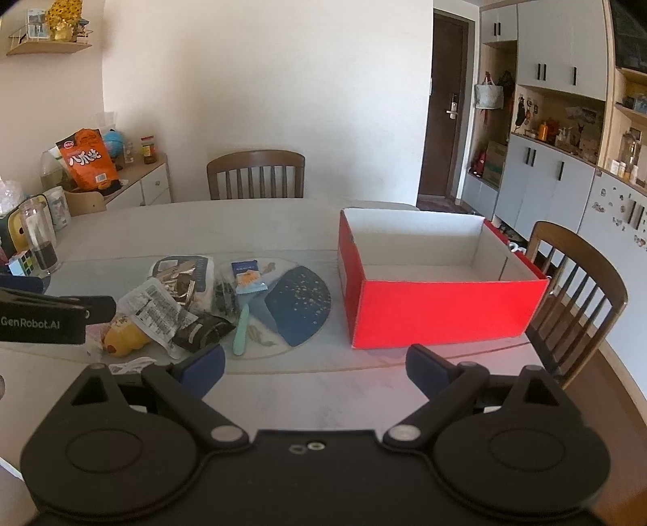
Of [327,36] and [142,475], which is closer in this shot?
[142,475]

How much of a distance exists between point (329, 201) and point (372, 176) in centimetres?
72.9

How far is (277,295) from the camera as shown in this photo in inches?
18.41

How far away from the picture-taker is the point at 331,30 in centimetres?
99.8

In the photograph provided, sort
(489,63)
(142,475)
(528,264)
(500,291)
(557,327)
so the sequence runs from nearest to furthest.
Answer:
(142,475), (500,291), (528,264), (557,327), (489,63)

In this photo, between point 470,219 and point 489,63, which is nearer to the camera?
point 470,219

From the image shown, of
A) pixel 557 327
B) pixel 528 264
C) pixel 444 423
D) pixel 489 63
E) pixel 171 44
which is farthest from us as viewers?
pixel 489 63

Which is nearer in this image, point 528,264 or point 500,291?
point 500,291

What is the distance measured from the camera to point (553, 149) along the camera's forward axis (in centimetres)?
152.9

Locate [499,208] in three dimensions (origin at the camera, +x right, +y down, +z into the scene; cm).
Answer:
(164.0, -62.4, 230.6)

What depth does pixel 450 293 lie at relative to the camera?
324 millimetres

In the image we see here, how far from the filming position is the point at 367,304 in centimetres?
33.3

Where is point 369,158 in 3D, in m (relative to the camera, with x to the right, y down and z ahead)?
(0.253, -0.578, 1.370)

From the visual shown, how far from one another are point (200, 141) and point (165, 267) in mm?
1084

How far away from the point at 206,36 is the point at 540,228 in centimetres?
154.0

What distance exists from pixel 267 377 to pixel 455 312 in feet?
0.792

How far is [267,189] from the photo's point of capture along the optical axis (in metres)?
1.381

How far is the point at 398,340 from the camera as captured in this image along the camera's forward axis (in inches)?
14.51

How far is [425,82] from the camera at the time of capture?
1.147 metres

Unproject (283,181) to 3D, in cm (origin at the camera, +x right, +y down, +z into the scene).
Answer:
(-15.9, -45.1, 136.9)

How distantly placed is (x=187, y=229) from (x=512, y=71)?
325.0 cm

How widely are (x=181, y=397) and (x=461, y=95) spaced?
3.426 m

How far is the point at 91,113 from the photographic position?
0.976 meters
